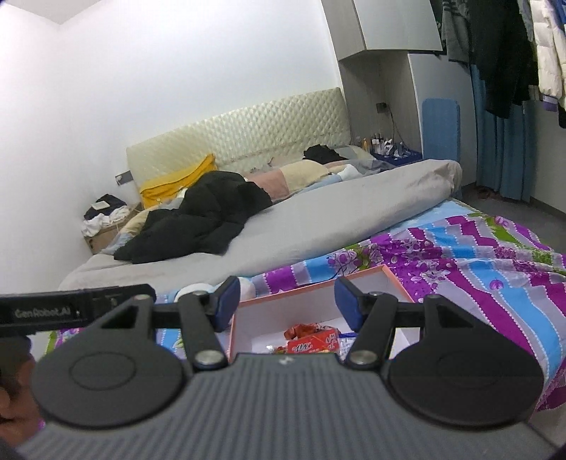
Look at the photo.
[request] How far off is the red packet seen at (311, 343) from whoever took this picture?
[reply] approximately 1.6 ft
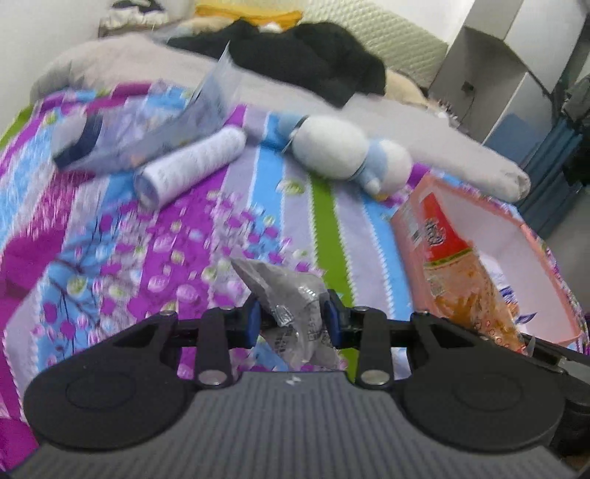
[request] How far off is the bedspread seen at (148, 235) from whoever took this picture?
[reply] approximately 1.0 ft
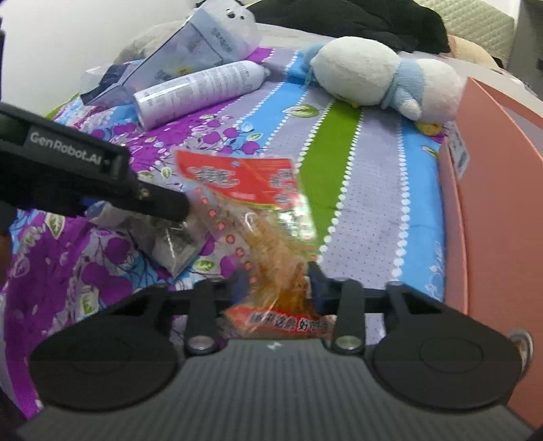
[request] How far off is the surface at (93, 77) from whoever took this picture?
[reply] approximately 1.0 ft
